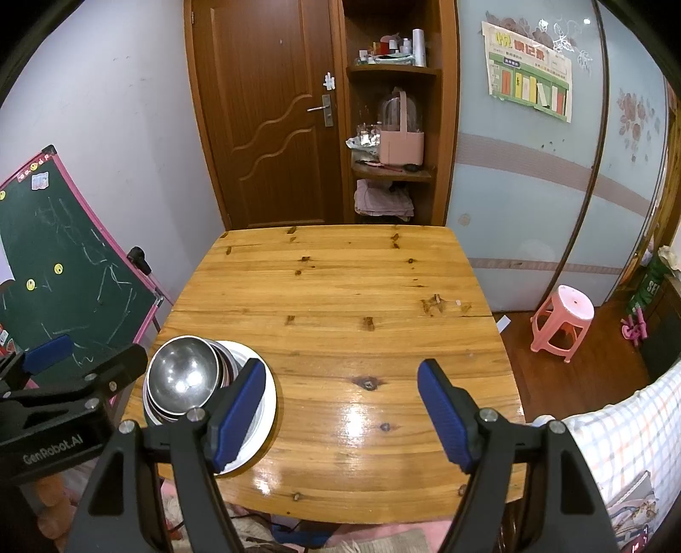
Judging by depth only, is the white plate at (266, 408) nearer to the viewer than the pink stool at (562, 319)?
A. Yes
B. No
A.
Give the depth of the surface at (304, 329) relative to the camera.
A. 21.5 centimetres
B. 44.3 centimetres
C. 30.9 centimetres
B.
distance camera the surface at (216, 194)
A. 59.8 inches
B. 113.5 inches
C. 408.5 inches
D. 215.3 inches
A.
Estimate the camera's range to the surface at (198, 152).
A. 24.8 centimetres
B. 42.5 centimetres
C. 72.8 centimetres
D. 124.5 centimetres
D.
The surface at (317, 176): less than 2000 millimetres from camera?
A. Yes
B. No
A.
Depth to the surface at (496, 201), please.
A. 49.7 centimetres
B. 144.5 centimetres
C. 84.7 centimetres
C.
